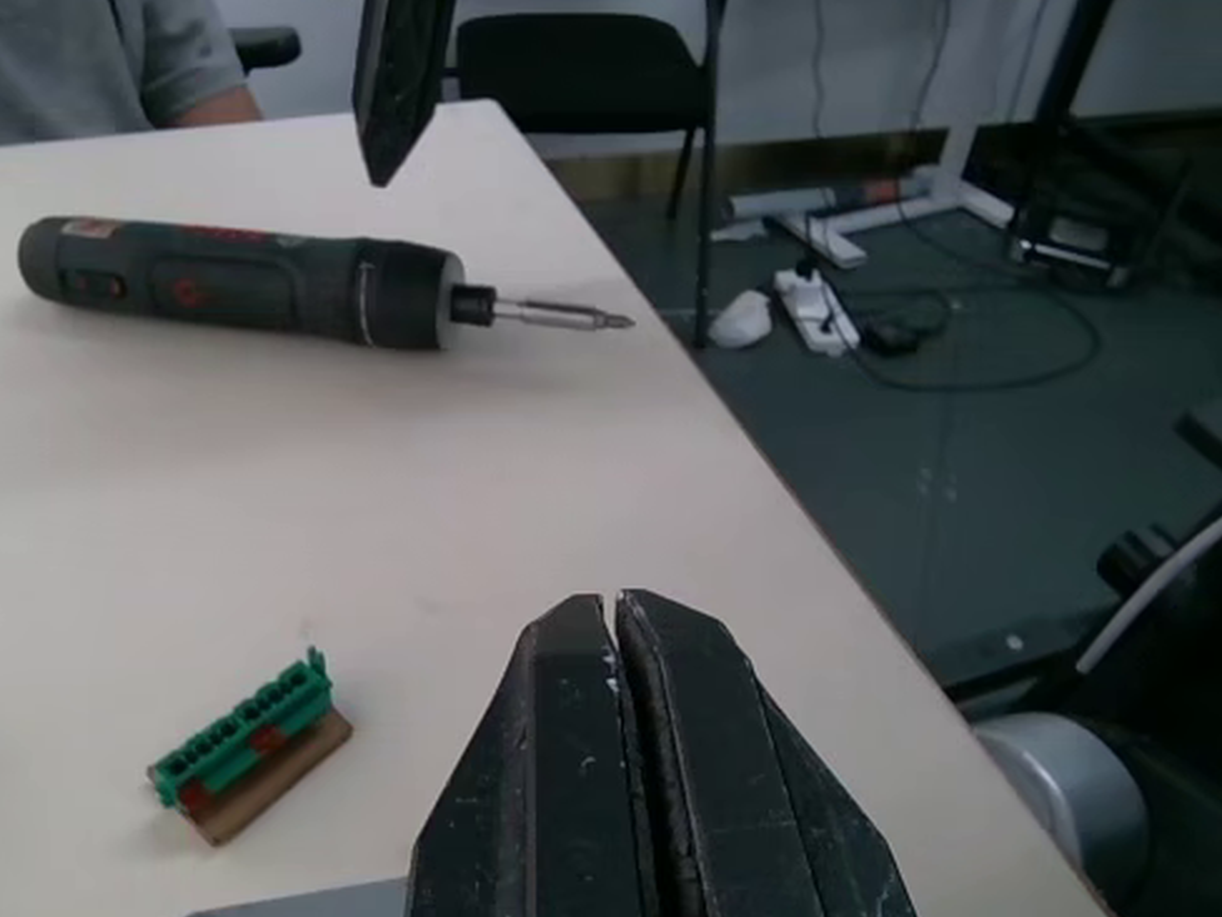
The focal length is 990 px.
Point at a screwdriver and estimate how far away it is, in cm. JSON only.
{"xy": [361, 291], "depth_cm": 32.9}
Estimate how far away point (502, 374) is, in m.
0.341
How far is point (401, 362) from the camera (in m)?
0.347
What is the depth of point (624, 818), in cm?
6.4
